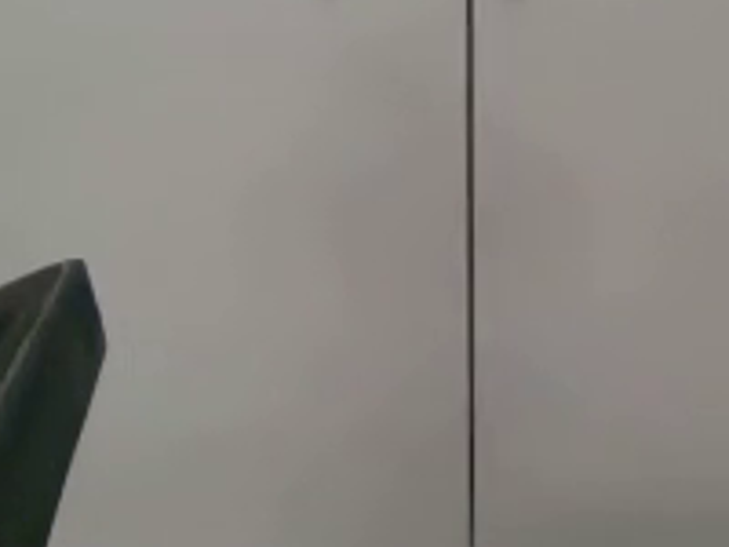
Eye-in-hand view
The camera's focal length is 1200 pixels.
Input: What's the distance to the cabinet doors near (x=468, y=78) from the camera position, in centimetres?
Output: 54.2cm
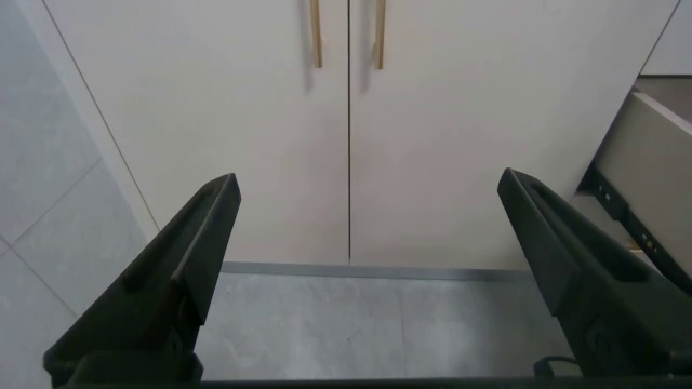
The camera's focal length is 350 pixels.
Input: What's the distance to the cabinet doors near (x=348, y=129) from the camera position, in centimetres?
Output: 54.7cm
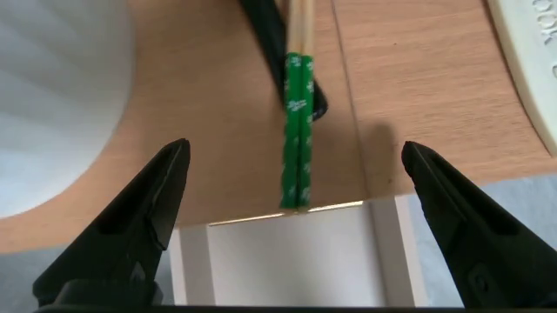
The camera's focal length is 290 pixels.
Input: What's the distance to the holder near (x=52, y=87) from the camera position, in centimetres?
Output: 13.2cm
